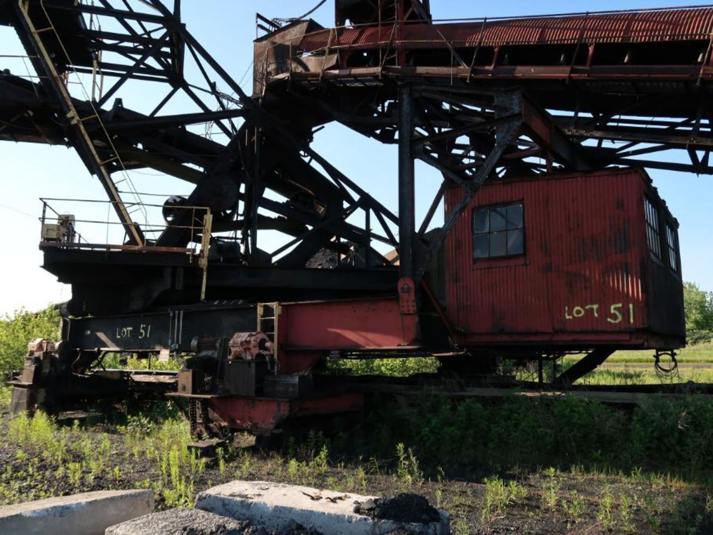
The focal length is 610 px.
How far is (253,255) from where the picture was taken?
1316 centimetres

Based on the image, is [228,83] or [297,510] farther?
[228,83]

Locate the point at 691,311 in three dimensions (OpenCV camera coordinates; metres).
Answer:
(34.12, 4.51, 60.84)

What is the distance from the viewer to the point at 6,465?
7.30 metres

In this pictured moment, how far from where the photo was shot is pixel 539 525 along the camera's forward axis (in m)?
5.07

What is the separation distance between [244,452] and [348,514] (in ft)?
15.1

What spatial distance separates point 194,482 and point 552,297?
5.75m

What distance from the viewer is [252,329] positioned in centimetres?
968

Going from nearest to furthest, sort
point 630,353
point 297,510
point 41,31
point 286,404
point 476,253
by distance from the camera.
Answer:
point 297,510, point 286,404, point 476,253, point 41,31, point 630,353

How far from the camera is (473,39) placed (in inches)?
423

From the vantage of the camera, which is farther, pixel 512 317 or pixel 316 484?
pixel 512 317

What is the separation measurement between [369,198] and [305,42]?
3.78 meters

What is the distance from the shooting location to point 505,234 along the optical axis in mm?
9846

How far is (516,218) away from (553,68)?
256 cm

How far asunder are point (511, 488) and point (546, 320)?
151 inches

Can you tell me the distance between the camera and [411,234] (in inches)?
385

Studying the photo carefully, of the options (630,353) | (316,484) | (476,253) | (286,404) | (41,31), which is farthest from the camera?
(630,353)

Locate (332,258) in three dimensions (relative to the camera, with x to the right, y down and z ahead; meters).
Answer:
(-0.65, -0.24, 16.25)

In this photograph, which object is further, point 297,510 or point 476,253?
point 476,253

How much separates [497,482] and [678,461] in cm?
233

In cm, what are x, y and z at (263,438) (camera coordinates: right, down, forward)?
(-128, 235, 838)

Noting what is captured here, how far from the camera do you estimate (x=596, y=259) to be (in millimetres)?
9014

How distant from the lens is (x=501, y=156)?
32.1 ft
